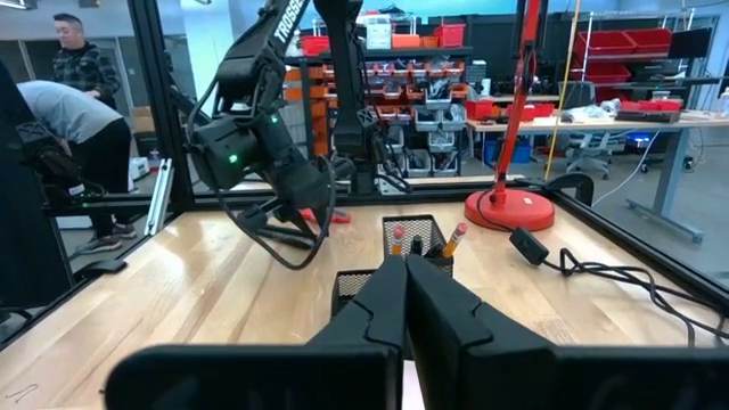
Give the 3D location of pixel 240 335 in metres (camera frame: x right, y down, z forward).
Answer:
(-0.129, 0.133, 0.375)

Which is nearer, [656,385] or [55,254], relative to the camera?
[656,385]

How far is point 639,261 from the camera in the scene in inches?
18.99

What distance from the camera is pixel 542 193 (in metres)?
0.729

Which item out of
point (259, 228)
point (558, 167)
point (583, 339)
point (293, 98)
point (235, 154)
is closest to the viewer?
point (583, 339)

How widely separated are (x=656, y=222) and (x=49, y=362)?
10.614ft

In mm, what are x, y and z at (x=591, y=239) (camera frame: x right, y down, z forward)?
(343, 52, 554)

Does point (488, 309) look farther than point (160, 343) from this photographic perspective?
No

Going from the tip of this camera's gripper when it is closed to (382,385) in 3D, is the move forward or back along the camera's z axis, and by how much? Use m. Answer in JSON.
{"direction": "back", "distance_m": 0.075}

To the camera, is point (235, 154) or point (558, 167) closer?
point (235, 154)

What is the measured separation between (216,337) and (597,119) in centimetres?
262.6

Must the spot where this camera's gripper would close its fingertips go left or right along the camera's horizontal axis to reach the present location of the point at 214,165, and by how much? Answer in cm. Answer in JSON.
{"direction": "left", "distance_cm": 18.4}

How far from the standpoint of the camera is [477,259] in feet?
1.682

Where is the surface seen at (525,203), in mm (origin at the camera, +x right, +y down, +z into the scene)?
(275, -4, 630)

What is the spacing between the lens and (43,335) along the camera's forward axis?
38.1cm

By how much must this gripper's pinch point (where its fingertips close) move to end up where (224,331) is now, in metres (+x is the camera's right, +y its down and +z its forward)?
(-0.157, 0.113, 0.271)

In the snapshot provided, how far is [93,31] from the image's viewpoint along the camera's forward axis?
4021 millimetres

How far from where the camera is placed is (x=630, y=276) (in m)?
0.428

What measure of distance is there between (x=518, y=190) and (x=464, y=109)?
5.562 ft

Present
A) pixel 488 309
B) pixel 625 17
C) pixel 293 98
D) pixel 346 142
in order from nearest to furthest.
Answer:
pixel 488 309, pixel 346 142, pixel 293 98, pixel 625 17

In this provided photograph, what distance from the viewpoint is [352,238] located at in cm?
59.0

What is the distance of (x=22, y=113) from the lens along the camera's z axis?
67.6 cm

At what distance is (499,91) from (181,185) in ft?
11.695

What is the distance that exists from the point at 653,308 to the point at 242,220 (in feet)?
1.620

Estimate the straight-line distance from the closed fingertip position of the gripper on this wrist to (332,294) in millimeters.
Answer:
348

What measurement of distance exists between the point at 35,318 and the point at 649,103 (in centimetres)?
293.9

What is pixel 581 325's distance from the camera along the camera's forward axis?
1.214ft
